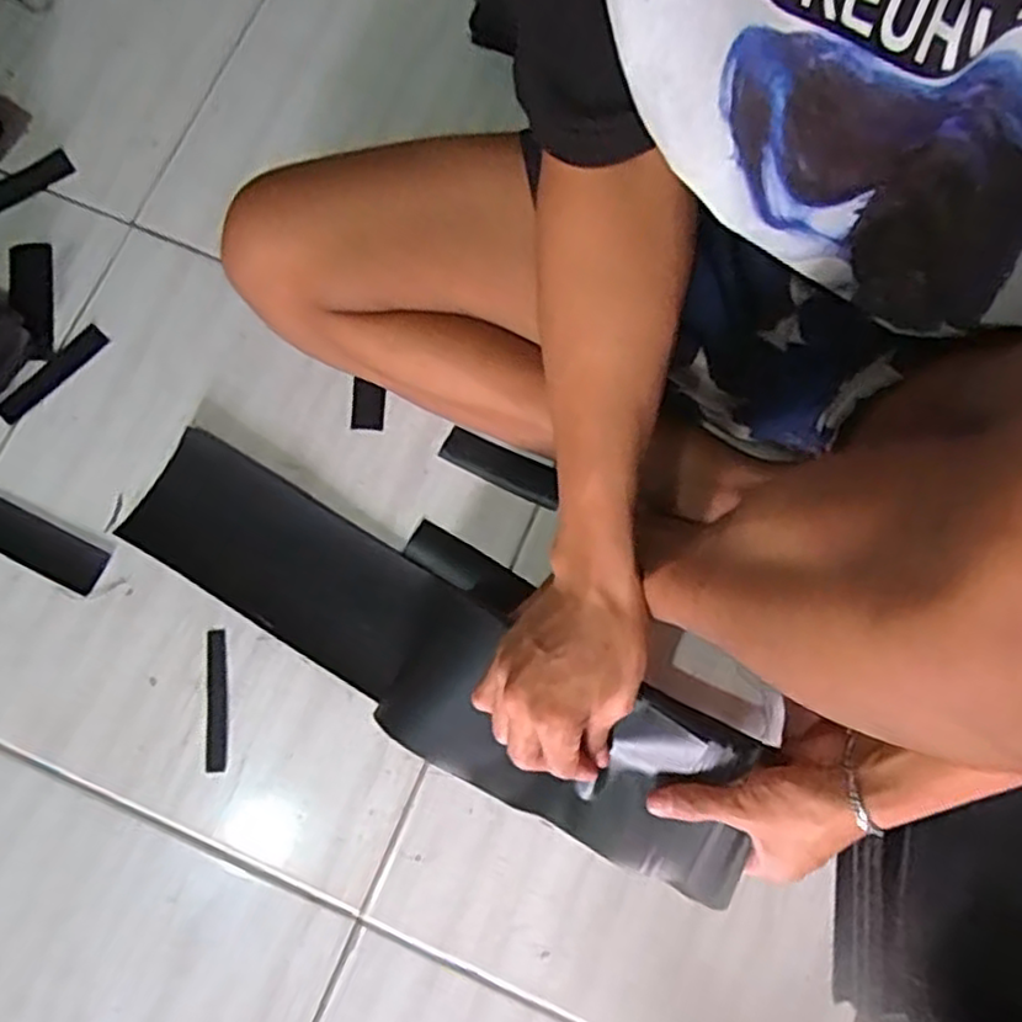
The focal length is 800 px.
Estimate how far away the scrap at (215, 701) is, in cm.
57.8
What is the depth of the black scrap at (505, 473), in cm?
61.0
